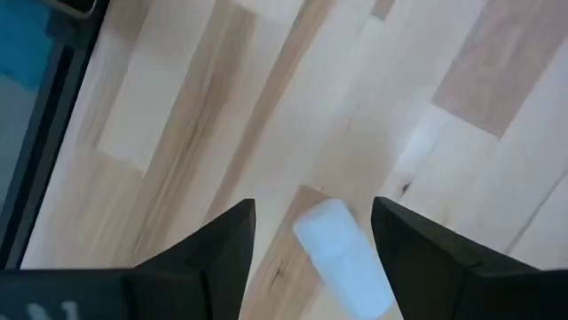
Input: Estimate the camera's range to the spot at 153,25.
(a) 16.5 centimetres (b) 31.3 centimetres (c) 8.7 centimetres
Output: a
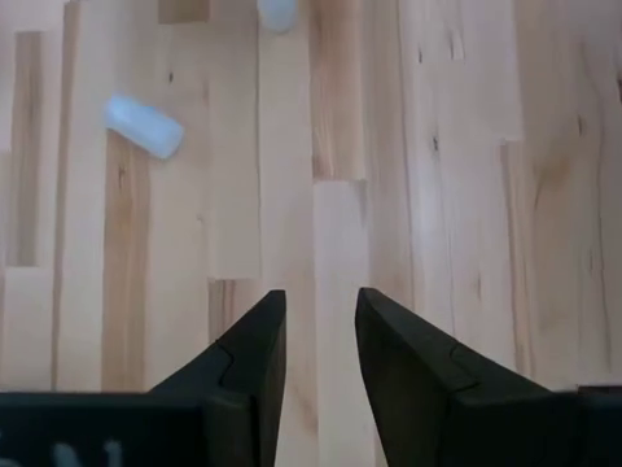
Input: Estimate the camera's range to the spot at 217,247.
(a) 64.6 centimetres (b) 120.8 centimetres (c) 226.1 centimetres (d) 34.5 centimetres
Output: d
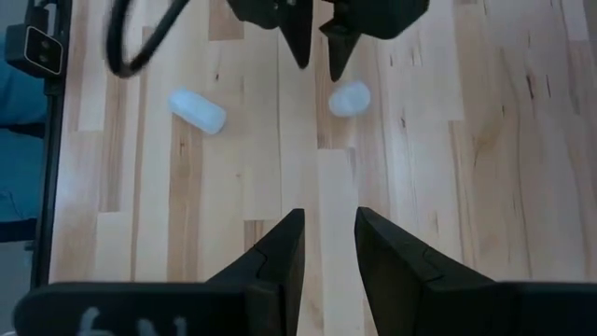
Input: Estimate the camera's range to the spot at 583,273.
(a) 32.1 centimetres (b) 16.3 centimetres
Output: a
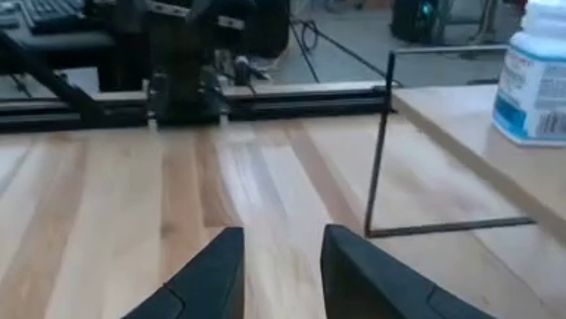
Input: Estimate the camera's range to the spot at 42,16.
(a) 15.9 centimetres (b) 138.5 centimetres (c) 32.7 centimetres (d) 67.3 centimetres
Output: b
